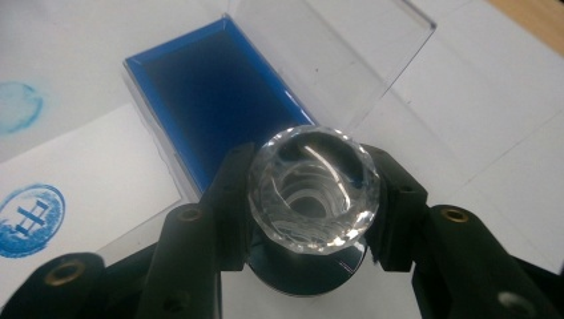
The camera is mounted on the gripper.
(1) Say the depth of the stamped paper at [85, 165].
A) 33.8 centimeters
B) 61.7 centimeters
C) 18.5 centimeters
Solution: C
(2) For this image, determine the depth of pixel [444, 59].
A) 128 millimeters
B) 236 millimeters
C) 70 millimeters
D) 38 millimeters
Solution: B
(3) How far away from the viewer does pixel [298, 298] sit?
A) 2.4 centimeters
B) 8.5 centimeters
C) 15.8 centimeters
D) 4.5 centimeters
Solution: C
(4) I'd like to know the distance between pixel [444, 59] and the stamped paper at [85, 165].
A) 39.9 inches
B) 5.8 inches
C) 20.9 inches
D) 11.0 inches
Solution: D
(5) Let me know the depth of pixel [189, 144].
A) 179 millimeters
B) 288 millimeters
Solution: A
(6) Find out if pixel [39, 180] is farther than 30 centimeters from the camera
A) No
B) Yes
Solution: A
